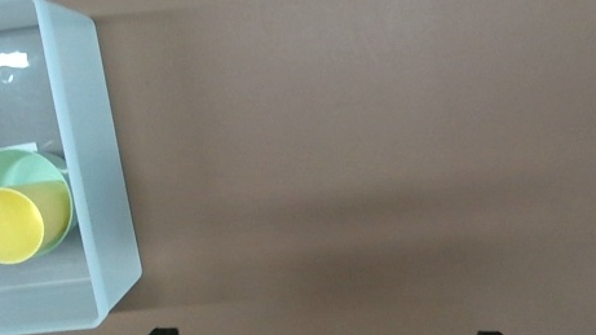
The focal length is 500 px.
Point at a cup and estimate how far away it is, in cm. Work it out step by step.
Position in the image: (4, 225)
Opposite edges: (14, 186), (23, 260)
Size in the image = √((23 - 14)² + (260 - 186)²) = 75 px
Physical size ≈ 7.5 cm
Depth = focal length × physical size / size in the image = 500 × 7.5 / 75 = 50.0 cm
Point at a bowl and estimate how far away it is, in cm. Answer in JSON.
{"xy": [7, 171], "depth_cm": 54.6}
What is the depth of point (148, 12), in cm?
54.3
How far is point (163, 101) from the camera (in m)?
0.556
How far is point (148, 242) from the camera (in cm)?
58.0
